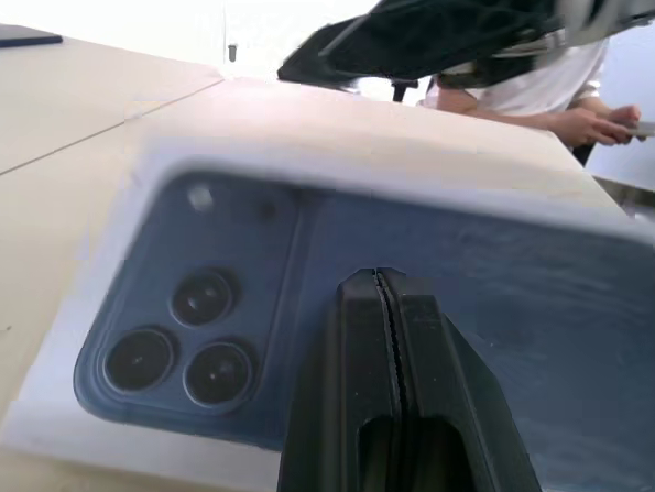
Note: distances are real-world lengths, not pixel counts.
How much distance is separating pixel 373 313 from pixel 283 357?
0.115 feet

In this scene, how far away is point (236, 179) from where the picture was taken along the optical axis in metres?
0.120

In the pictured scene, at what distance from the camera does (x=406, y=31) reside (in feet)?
0.442

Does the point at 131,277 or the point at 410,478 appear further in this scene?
the point at 131,277

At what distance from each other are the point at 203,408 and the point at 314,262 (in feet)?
0.139

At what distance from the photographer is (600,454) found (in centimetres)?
9.1

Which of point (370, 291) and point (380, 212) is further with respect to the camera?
point (380, 212)

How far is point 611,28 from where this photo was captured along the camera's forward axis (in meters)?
0.164

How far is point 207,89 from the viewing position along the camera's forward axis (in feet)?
1.509

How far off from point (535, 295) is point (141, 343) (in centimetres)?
9.5

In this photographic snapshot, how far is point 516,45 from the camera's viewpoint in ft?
0.468

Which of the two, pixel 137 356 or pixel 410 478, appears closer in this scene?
pixel 410 478

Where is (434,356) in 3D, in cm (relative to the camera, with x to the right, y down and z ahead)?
(1.6, 1.7, 6.6)

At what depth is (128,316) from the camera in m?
0.100

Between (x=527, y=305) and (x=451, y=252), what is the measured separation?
23 mm

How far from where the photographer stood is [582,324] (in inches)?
4.13

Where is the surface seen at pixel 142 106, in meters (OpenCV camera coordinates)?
(-0.159, -0.121, 0.374)

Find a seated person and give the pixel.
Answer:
(556, 88)
